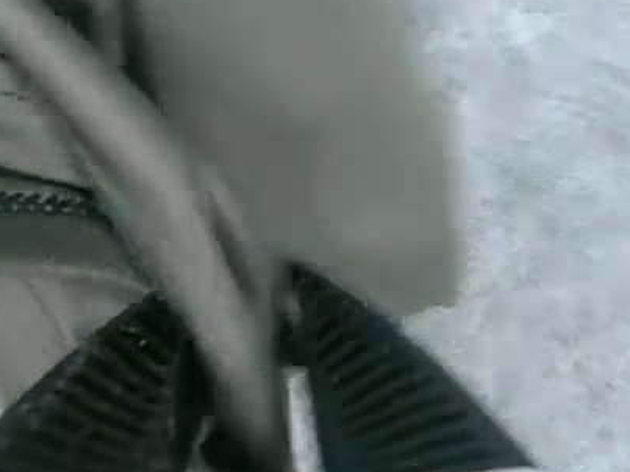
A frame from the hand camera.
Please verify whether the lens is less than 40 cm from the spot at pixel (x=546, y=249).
Yes
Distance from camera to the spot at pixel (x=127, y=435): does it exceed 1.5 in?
Yes
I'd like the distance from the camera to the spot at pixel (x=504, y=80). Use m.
About 0.177 m from the camera.
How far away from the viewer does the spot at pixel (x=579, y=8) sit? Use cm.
Close to 17.2 cm.
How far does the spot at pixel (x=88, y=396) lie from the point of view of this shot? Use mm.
It's 96 mm away.
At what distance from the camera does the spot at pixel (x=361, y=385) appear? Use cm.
Its depth is about 10.2 cm.
